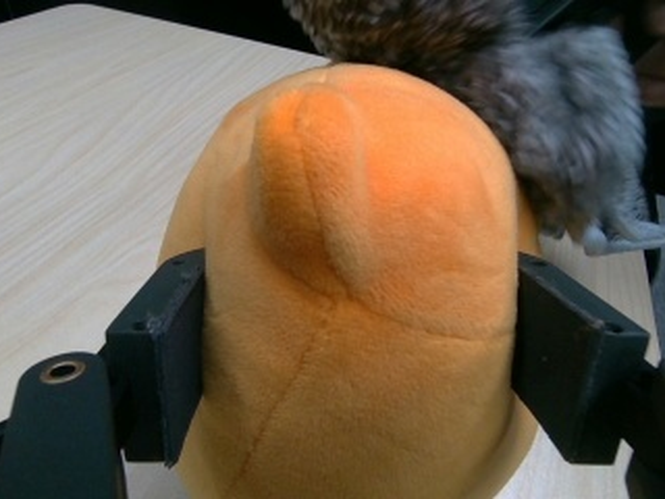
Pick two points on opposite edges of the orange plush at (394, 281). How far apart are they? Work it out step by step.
Actual size ≈ 5.6 cm
Endpoints: (208, 281), (516, 281)
Size in the image = 516 - 208 = 308 px
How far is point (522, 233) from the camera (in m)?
0.10
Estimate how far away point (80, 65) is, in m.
0.40
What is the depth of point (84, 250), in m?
0.23
